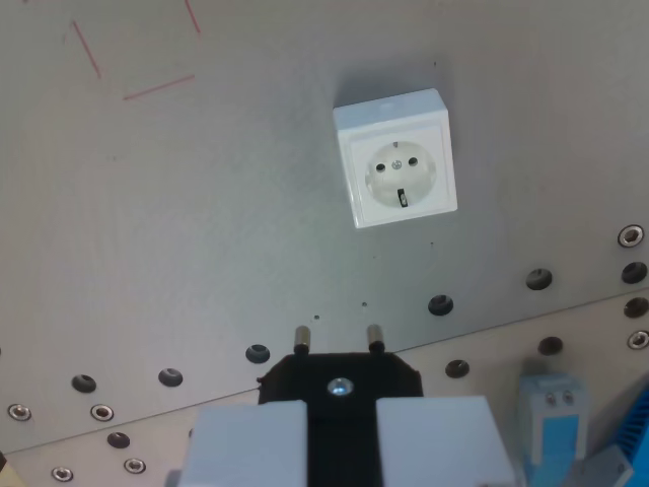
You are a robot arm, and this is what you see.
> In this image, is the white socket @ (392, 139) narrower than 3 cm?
no
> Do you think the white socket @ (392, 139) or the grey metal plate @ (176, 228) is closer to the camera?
It looks like the white socket is nearer.
